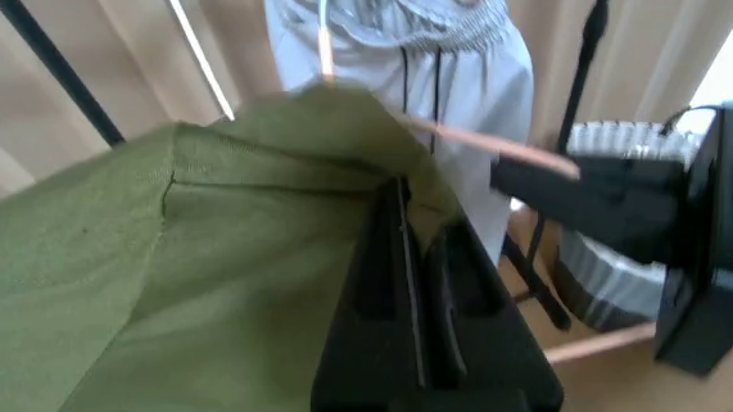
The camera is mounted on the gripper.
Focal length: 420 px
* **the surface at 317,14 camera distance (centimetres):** 53.7
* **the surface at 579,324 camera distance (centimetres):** 113.9
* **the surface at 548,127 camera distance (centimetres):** 120.4
